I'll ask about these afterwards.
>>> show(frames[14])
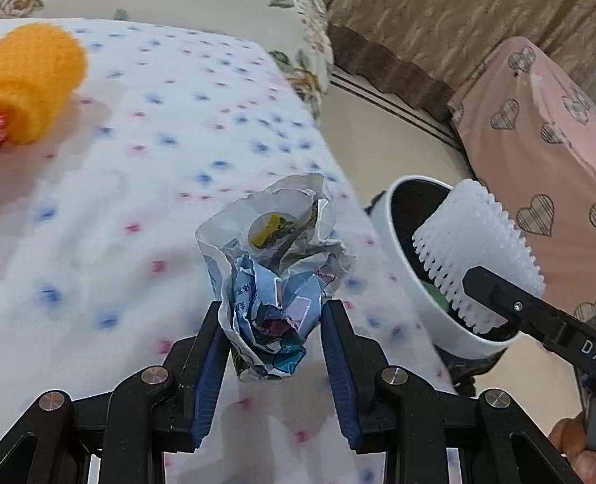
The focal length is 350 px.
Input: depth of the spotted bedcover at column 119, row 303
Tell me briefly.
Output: 5.3 inches or so.
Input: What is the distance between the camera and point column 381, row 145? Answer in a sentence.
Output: The camera is 58.3 inches from point column 381, row 145.
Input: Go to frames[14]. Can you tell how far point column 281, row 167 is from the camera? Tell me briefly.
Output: 9.3 inches from the camera.
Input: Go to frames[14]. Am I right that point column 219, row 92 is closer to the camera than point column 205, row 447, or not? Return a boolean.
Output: false
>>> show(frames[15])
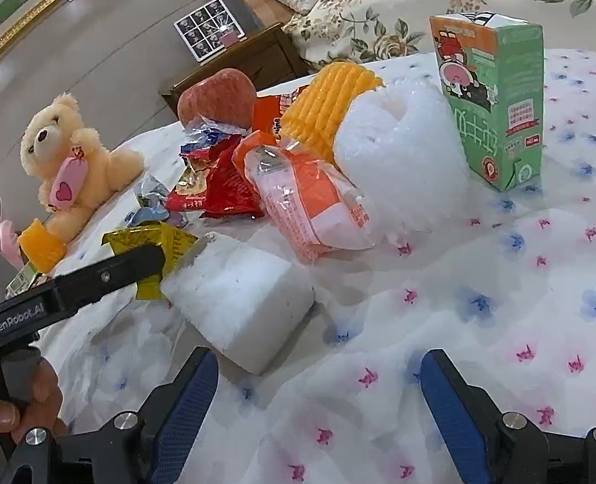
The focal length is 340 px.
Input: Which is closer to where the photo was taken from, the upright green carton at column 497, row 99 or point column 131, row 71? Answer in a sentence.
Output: It looks like the upright green carton at column 497, row 99 is nearer.
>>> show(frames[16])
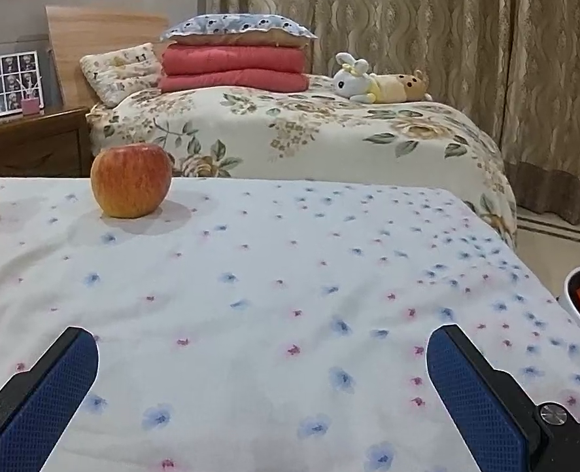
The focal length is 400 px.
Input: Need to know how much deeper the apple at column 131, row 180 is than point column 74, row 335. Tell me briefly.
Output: About 11.5 inches.
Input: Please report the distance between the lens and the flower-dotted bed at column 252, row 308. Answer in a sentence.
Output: The camera is 11.2 inches from the flower-dotted bed at column 252, row 308.
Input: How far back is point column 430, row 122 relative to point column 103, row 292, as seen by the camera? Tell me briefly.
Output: Around 30.6 inches deeper.
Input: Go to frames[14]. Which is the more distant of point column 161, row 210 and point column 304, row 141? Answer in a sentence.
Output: The farther one is point column 304, row 141.
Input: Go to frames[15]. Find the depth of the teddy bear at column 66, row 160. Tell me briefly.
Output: Somewhere near 16.2 inches.
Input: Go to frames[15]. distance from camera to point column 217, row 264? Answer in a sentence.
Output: It's roughly 6.6 inches from the lens.
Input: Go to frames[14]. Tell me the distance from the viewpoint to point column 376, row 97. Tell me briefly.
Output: Looks like 72.6 inches.
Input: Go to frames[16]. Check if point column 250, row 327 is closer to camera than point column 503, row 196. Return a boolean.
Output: true
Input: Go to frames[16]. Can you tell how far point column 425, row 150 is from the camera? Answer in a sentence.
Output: That's 38.4 inches.
